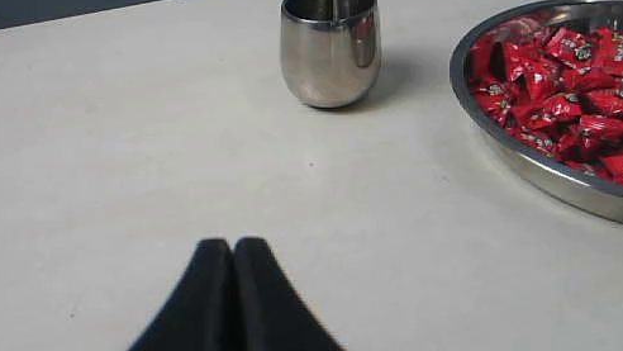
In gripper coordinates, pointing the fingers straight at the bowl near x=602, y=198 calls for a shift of 204 mm to the right and 89 mm down.
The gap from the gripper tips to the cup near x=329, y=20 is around 389 mm.
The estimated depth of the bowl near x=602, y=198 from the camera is 344 mm.
